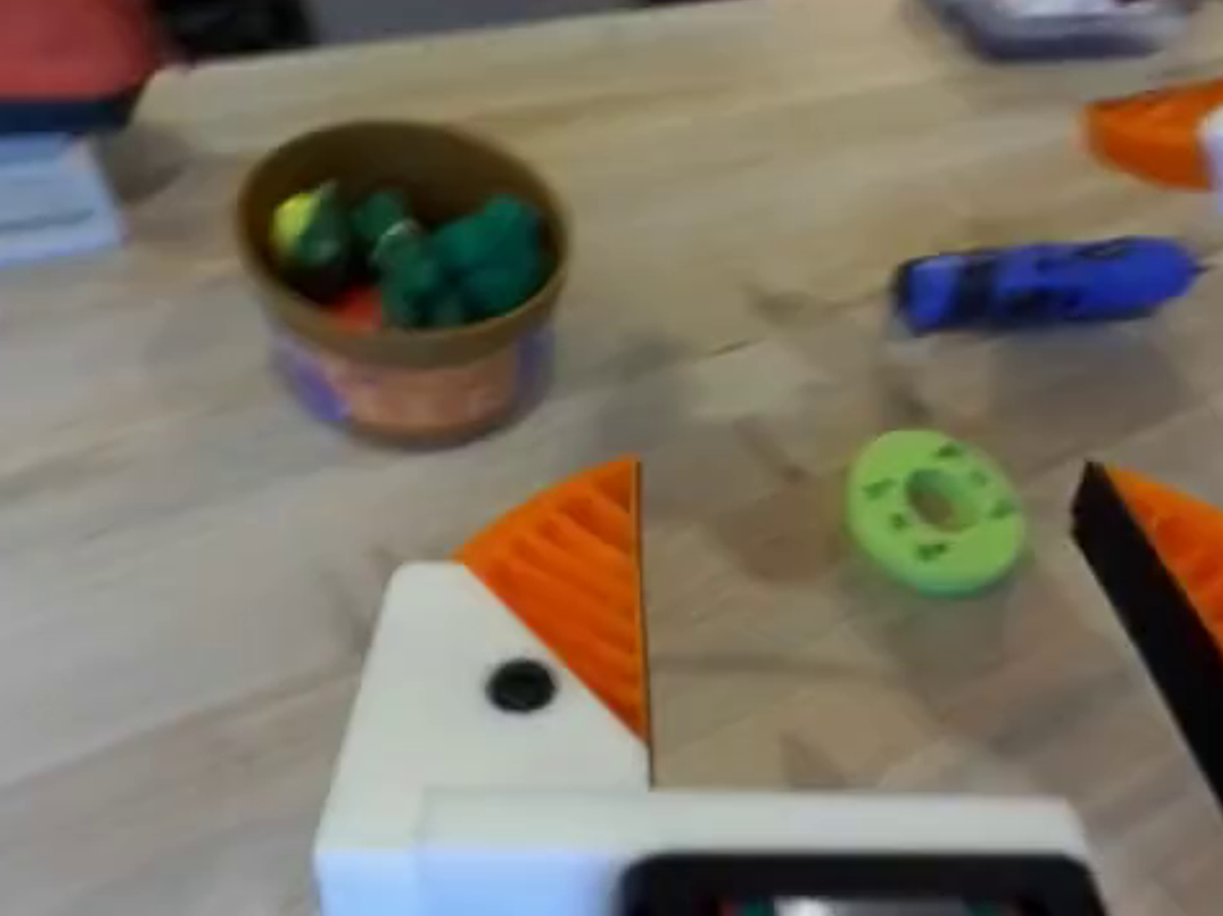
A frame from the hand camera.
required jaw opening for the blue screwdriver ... 4.7 centimetres
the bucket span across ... 12.5 centimetres
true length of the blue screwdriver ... 18.9 centimetres
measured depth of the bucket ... 39.3 centimetres
